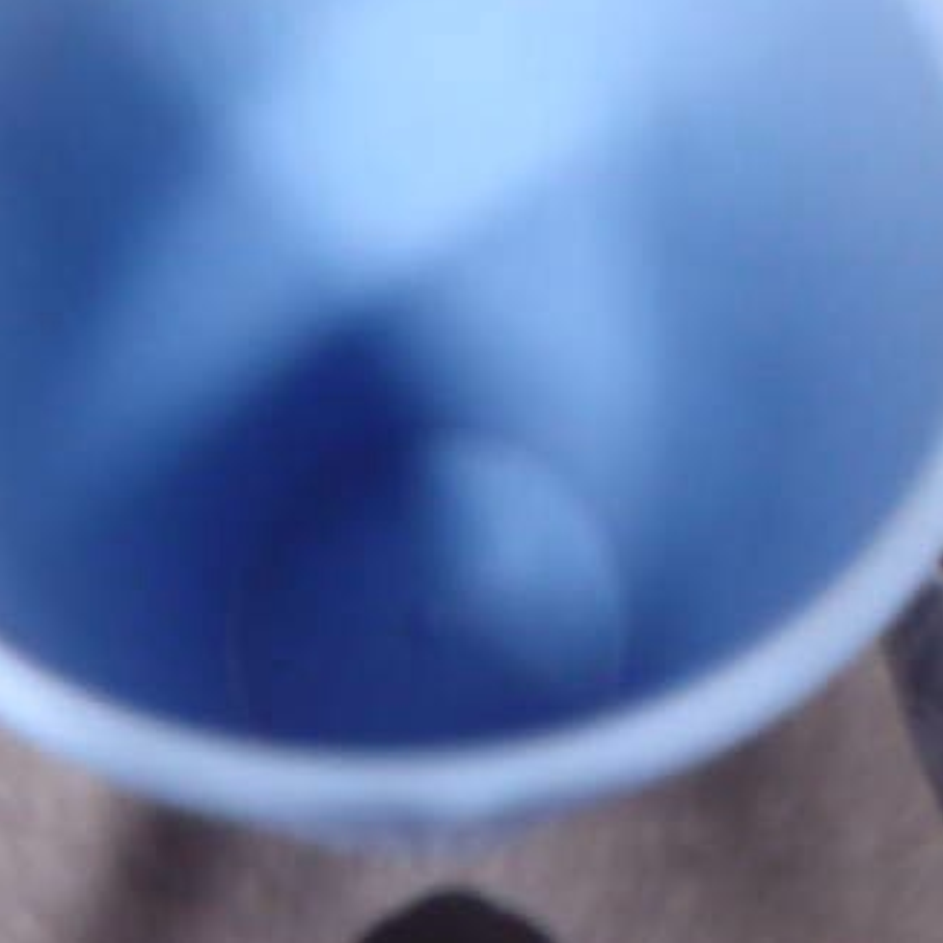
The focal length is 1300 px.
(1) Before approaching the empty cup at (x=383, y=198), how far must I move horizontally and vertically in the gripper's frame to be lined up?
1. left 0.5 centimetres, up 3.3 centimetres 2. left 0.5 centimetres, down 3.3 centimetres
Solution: 1. left 0.5 centimetres, up 3.3 centimetres
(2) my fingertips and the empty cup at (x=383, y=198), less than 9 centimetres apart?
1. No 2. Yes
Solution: 2. Yes
